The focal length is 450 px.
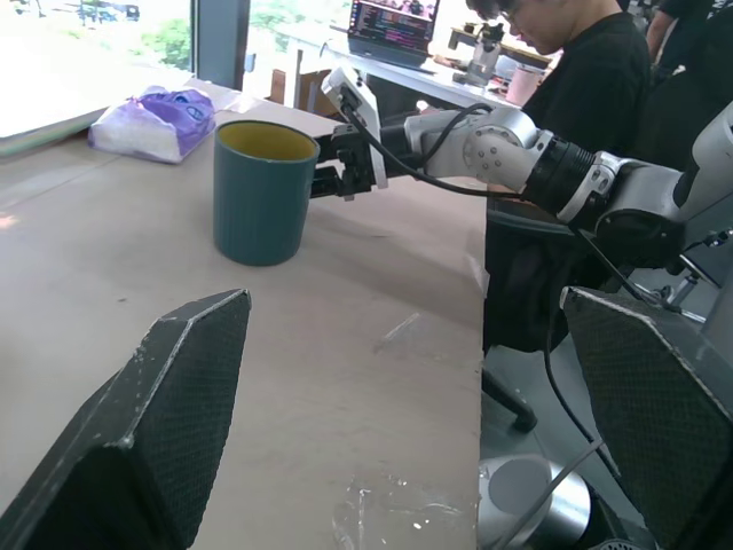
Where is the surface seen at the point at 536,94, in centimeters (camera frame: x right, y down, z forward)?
(33.9, -36.4, 89.7)

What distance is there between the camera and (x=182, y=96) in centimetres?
50.3

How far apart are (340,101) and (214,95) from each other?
38.8 cm

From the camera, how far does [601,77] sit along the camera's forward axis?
32.46 inches

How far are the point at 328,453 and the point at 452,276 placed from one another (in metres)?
0.213

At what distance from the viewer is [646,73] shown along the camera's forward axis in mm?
849

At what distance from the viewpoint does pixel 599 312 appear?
88mm

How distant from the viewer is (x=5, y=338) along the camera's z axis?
249mm

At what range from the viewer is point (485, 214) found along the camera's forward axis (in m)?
0.551

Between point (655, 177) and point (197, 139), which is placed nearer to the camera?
point (655, 177)

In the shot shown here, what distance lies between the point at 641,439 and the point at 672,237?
1.073 ft

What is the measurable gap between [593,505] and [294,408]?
0.295m

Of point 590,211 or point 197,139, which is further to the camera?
point 197,139

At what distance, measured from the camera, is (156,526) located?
0.204ft

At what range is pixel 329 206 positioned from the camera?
0.464 metres

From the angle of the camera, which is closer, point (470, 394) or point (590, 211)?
point (470, 394)

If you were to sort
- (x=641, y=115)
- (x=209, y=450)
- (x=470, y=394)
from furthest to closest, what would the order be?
1. (x=641, y=115)
2. (x=470, y=394)
3. (x=209, y=450)

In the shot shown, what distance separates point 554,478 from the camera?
0.386m

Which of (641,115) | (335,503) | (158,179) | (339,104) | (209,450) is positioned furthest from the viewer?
(641,115)

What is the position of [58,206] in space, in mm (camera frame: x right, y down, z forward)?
(-252, -57, 366)

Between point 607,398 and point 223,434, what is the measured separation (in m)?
0.073

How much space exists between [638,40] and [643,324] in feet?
3.319

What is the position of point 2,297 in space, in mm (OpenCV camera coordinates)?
(-223, 13, 274)
